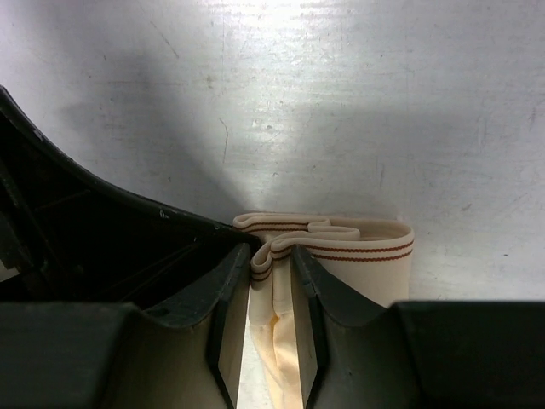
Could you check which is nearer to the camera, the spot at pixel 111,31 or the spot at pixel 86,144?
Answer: The spot at pixel 111,31.
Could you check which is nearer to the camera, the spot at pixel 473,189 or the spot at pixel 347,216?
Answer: The spot at pixel 473,189.
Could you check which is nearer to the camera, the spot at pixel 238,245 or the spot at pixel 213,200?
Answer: The spot at pixel 238,245.
